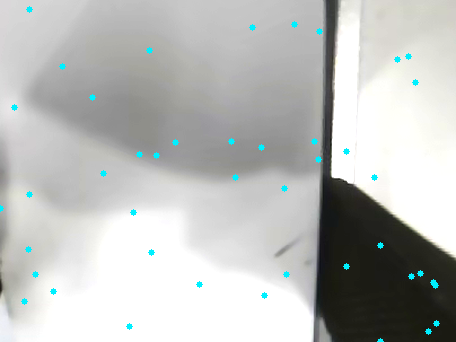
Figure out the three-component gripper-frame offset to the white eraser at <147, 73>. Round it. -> left: 0 cm, up: 4 cm, back: 1 cm
